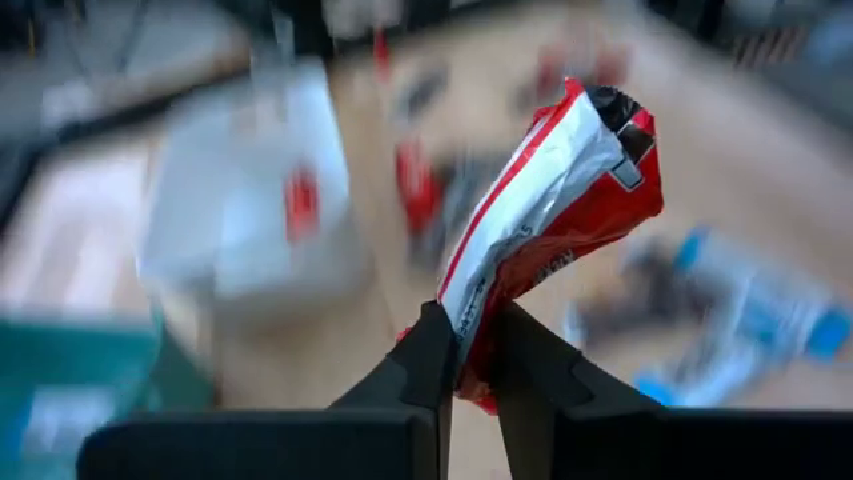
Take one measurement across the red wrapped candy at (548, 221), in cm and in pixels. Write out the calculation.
Actual span ≈ 5.4 cm
Endpoints: (456, 334), (643, 108)
Span in pixels = √((643 - 456)² + (334 - 108)²) = 293 px
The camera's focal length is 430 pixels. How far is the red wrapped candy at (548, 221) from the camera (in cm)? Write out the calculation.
Depth = focal length × actual span / span in pixels = 430 × 5.4 / 293 = 7.9 cm
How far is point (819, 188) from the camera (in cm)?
30.6
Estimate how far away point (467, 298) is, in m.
0.08
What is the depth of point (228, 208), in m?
0.40
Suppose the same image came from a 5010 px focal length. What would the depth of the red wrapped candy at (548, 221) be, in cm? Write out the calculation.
Depth = focal length × actual span / span in pixels = 5010 × 5.4 / 293 = 92.3 cm
